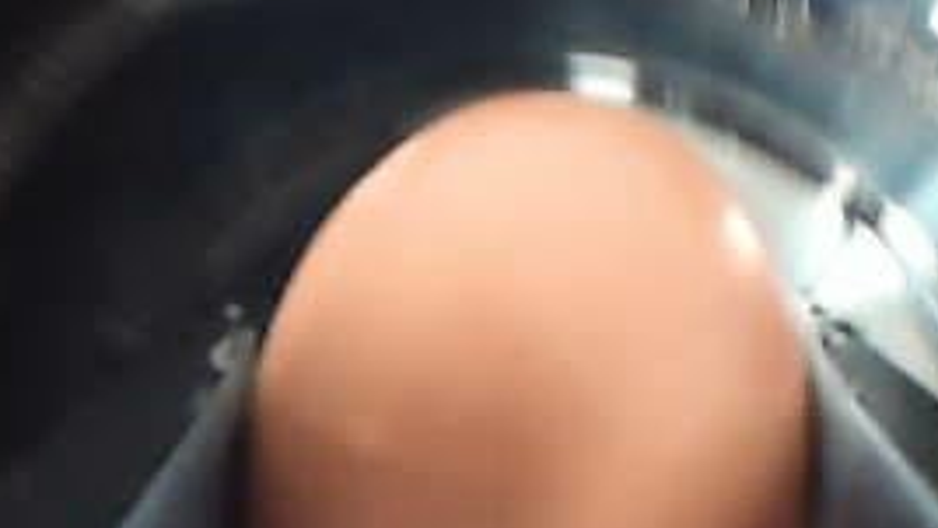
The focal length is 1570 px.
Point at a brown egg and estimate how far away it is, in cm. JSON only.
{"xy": [533, 417], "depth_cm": 10.5}
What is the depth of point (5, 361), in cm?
22.7
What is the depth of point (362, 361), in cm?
11.0
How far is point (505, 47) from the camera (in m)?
0.241
